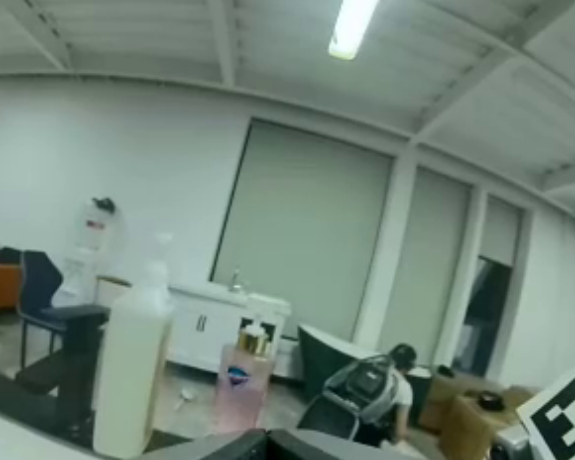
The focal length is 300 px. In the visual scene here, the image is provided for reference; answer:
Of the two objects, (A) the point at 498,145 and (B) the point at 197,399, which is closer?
(B) the point at 197,399

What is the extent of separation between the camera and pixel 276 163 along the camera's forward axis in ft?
10.124

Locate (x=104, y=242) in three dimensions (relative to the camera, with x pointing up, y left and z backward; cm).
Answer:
(-7.5, 173.0, -255.5)

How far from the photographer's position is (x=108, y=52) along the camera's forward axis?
2.739m

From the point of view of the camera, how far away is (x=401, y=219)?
3070 millimetres

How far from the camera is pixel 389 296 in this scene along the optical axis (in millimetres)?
2941

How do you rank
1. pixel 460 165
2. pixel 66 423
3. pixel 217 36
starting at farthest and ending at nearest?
1. pixel 460 165
2. pixel 217 36
3. pixel 66 423

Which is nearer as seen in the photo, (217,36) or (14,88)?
(217,36)

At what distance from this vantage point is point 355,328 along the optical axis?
295.4cm

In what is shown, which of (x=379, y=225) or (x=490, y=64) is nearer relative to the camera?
(x=490, y=64)

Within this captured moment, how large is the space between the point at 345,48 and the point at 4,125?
3710 mm

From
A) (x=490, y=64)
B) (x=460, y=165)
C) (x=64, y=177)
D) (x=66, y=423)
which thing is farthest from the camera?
(x=460, y=165)

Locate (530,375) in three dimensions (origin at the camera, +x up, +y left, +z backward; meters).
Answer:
(-1.653, -3.069, -2.921)

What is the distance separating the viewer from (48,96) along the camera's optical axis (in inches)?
109.67

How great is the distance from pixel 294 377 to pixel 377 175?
2243mm

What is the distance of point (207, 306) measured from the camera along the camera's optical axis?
2222 mm

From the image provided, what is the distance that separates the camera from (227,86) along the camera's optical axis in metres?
2.851

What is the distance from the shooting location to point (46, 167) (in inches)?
105.12

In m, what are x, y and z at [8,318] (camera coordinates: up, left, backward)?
(-0.688, 2.468, -1.945)

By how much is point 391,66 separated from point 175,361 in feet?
9.923

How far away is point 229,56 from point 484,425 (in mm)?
3431

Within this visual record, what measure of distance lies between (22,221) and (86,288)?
49.61 inches

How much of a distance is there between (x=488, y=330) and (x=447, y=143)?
219.4 centimetres
